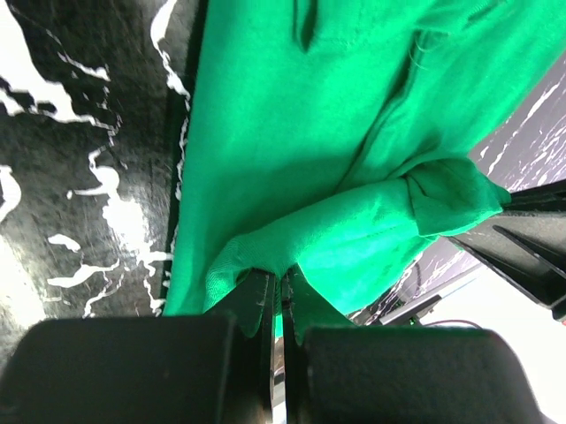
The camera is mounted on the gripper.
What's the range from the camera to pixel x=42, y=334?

About 0.033 m.

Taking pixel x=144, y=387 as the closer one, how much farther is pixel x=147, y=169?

About 0.087 m.

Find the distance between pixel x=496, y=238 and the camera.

About 0.202 m.

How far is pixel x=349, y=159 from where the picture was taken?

About 0.164 m.

